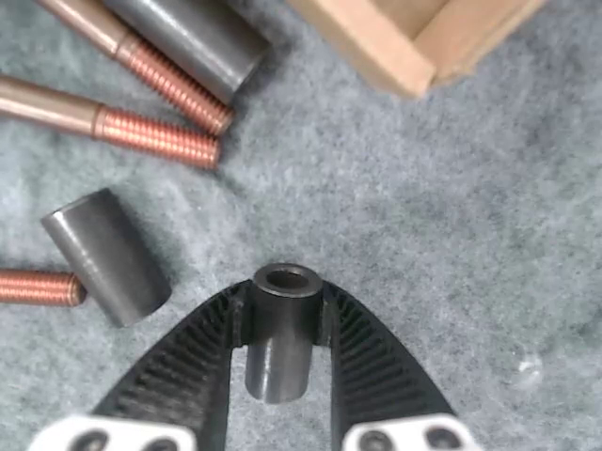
Q1. Judge whether the shallow brown cardboard box @ (376, 42) lies more than 3 centimeters away from the camera. Return a boolean.
A1. true

Q2. farther from camera: the spot at (185, 27) than the spot at (536, 175)? Return a boolean.
A2. false

Q3. If I'm looking through this camera, how far away is the short dark-grey metal sleeve @ (280, 357)? (in cm) Number only.
A3. 11.3

Q4. Tell me the distance from the viewpoint to the spot at (531, 66). (in cm) Number only.
A4. 11.6

Q5. I want to know how far the shallow brown cardboard box @ (376, 42) is from the short dark-grey metal sleeve @ (280, 357). (in cm) Number only.
A5. 8.0

Q6. Report the depth value at the spot at (214, 366). (in cm) Number only.
A6. 9.2

Q7. What's the range from the camera to the spot at (441, 259)? (in cm) Number only.
A7. 13.2

